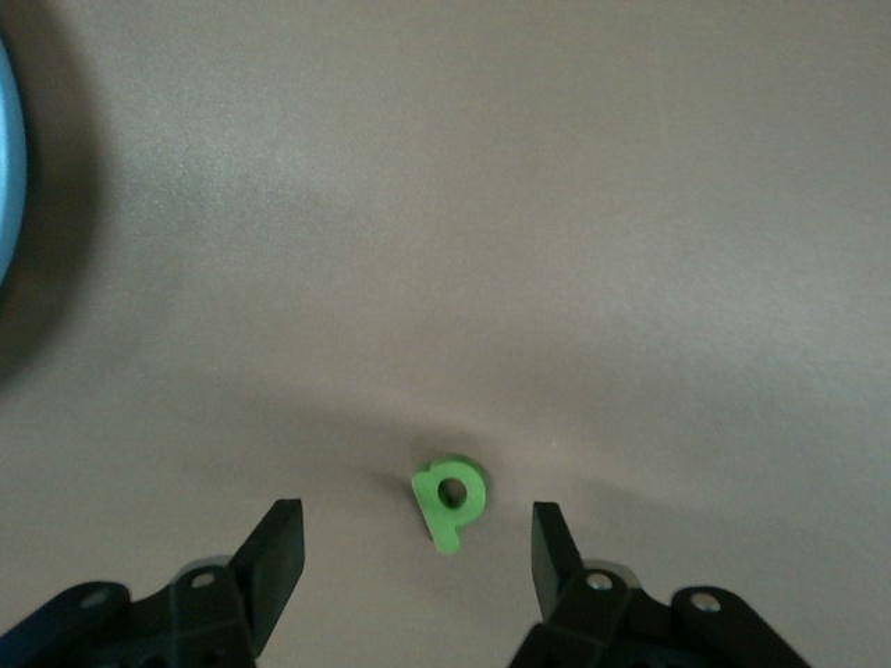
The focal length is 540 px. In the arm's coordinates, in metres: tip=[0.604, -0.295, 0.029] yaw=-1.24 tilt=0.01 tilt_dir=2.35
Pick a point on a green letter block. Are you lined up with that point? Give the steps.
Green letter block: pixel (443, 515)
Spot straight below the gripper: (421, 509)
Error right in the picture ≈ 0.008 m
Error up in the picture ≈ -0.002 m
Picture right, in the arm's axes = (cos(yaw), sin(yaw)) = (cos(-1.24), sin(-1.24)) = (0.325, -0.946)
Picture up, in the arm's axes = (-sin(yaw), cos(yaw)) = (0.946, 0.325)
Move = error right × picture right + error up × picture up = 0.008 × (0.325, -0.946) + (-0.002) × (0.946, 0.325) = (0.001, -0.008) m
Target = tip + move = (0.604, -0.295) + (0.001, -0.008) = (0.605, -0.303) m
Distance to move = √(0.001² + (-0.008)²) = 0.008 m
Lined up (within 0.02 m)? 0.008 < 0.02, so yes
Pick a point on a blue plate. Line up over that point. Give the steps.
Blue plate: pixel (10, 208)
Spot straight below the gripper: (421, 509)
Error right in the picture ≈ -0.120 m
Error up in the picture ≈ 0.105 m
Picture right, in the arm's axes = (cos(yaw), sin(yaw)) = (cos(-1.24), sin(-1.24)) = (0.325, -0.946)
Picture up, in the arm's axes = (-sin(yaw), cos(yaw)) = (0.946, 0.325)
Move = error right × picture right + error up × picture up = -0.120 × (0.325, -0.946) + 0.105 × (0.946, 0.325) = (0.060, 0.148) m
Target = tip + move = (0.604, -0.295) + (0.060, 0.148) = (0.664, -0.147) m
Distance to move = √(0.060² + 0.148²) = 0.160 m
Lined up already (within 0.02 m)? 0.160 ≥ 0.02, so no
